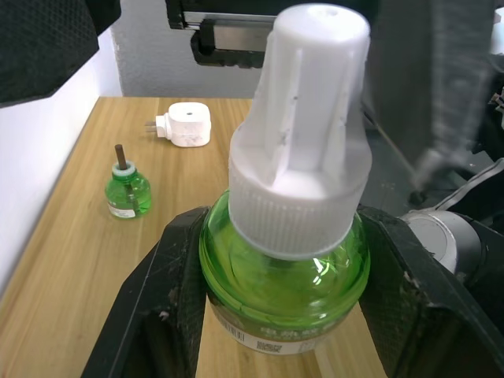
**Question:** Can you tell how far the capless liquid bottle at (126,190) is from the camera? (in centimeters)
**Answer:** Around 28.0 cm.

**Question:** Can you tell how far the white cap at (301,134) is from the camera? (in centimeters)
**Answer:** Around 5.3 cm.

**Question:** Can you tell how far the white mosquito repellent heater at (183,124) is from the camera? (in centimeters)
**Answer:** Around 37.9 cm.

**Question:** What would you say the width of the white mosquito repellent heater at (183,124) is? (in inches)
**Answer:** Around 2.2 in.

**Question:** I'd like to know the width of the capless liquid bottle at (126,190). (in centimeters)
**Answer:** Around 3.6 cm.

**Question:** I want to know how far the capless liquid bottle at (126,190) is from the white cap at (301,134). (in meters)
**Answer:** Around 0.257 m.

